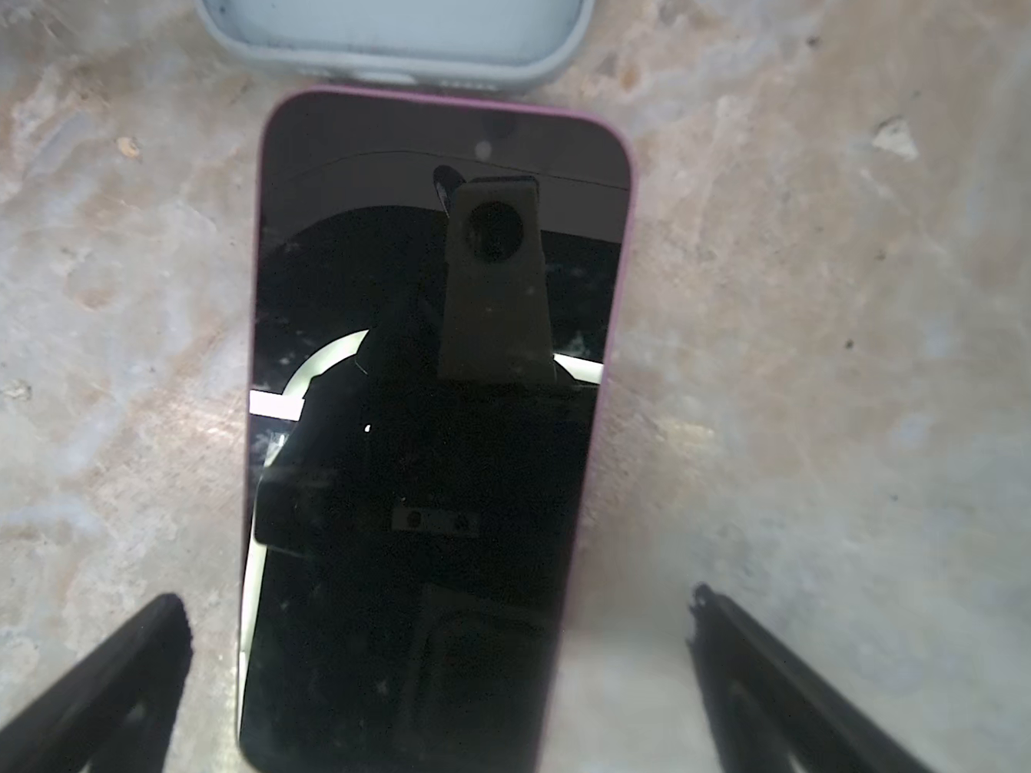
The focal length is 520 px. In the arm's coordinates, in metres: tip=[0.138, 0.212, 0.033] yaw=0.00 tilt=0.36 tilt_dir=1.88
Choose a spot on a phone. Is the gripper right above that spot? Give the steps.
Phone: at (446, 211)
Spot straight below the gripper: (446, 564)
Gap right in the image ≈ 0.000 m
Gap up in the image ≈ 0.070 m
Image right, in the arm's axes = (cos(yaw), sin(yaw)) = (cos(0.00), sin(0.00)) = (1.000, 0.000)
Image up, in the arm's axes = (-sin(yaw), cos(yaw)) = (0.000, 1.000)
Move = gap right * image right + gap up * image up = 0.000 * (1.000, 0.000) + 0.070 * (0.000, 1.000) = (0.000, 0.070) m
Target = tip + move = (0.138, 0.212) + (0.000, 0.070) = (0.138, 0.282) m
Length of the move = sqrt(0.000^2 + 0.070^2) = 0.070 m
Lined up (within 0.02 m)? 0.070 >= 0.02, so no
